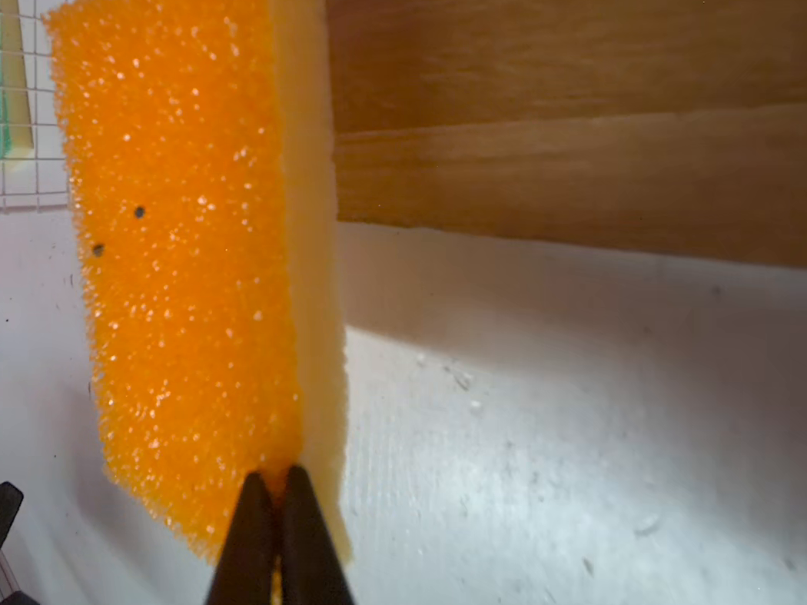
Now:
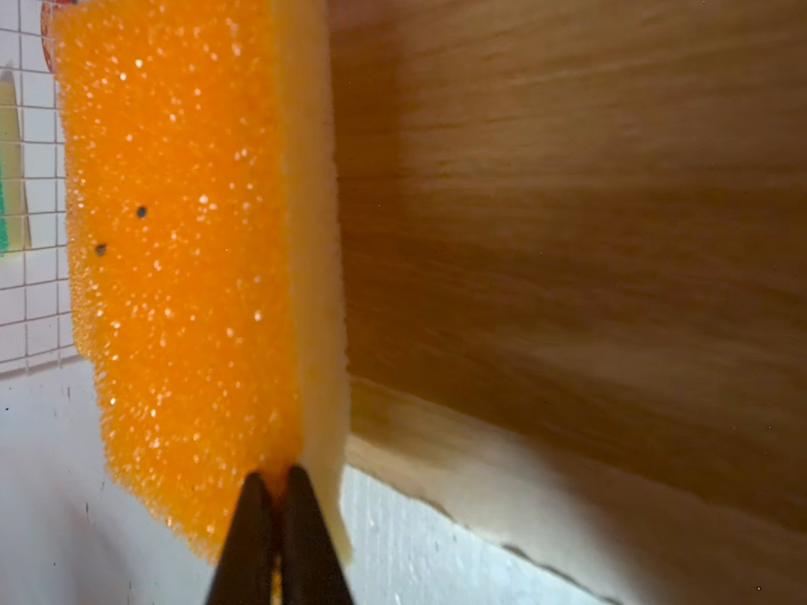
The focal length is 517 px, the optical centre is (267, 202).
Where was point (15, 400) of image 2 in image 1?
[16, 309]
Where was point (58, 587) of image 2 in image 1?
[59, 478]
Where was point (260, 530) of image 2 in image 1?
on the gripper
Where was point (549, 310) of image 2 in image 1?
[549, 2]
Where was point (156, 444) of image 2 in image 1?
moved
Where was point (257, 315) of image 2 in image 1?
moved
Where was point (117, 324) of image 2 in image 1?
moved
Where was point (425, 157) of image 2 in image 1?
out of view
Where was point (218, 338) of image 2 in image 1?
moved
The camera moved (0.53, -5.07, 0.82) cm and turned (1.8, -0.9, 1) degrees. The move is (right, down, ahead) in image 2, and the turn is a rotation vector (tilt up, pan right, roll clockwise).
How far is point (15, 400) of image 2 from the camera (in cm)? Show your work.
Match in image 1: (16, 309)
Lens distortion: small, but non-square pixels can throw off triangulation
Depth ≈ 41.4 cm
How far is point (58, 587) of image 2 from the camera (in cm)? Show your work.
Match in image 1: (59, 478)
Lens distortion: small, but non-square pixels can throw off triangulation
Depth ≈ 35.3 cm
